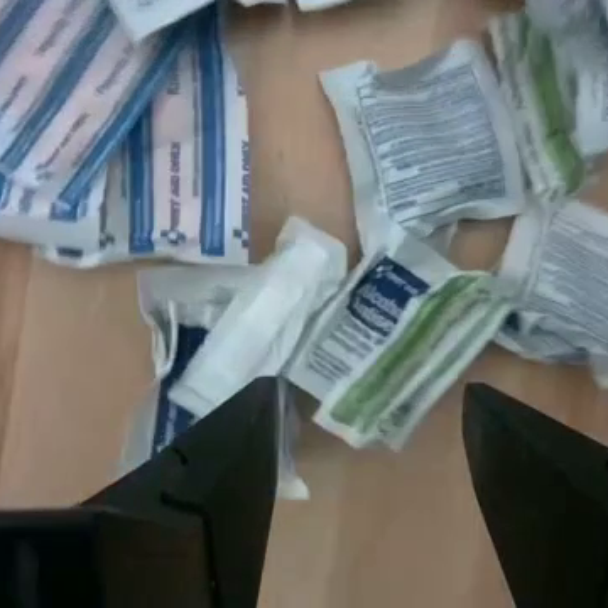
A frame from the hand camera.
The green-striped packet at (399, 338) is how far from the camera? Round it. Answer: roughly 6 in
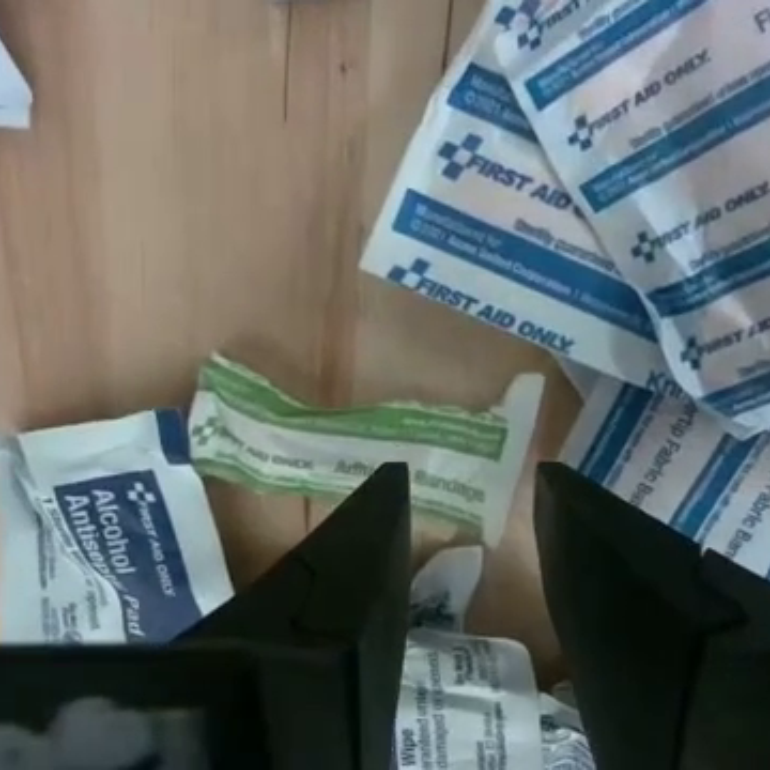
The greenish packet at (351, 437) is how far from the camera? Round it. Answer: roughly 5 in
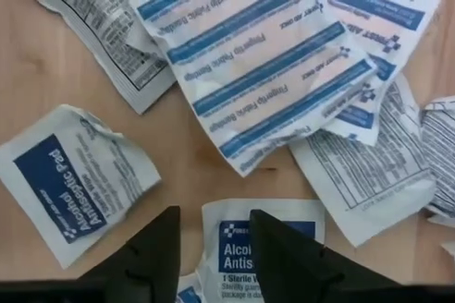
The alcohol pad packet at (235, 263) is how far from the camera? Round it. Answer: roughly 4 in
